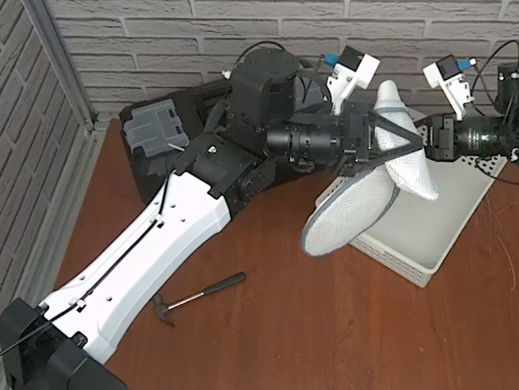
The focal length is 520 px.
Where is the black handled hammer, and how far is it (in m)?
(161, 304), 0.927 m
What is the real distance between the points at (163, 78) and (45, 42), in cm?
24.5
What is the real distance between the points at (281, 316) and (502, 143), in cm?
49.5
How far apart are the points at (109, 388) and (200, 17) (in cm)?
79.2
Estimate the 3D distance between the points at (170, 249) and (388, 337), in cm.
54.2
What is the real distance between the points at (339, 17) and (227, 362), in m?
0.692
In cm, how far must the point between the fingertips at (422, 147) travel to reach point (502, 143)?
12.9
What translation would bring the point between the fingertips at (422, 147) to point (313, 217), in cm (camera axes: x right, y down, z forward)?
-12.7, 8.4, 3.1
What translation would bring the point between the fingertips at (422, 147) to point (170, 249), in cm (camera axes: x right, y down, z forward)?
-25.9, 9.9, -12.7
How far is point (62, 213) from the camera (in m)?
1.098
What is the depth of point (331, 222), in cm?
64.8
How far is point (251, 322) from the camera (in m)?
0.923
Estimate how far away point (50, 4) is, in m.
1.032
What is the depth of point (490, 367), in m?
0.878
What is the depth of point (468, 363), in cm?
87.9
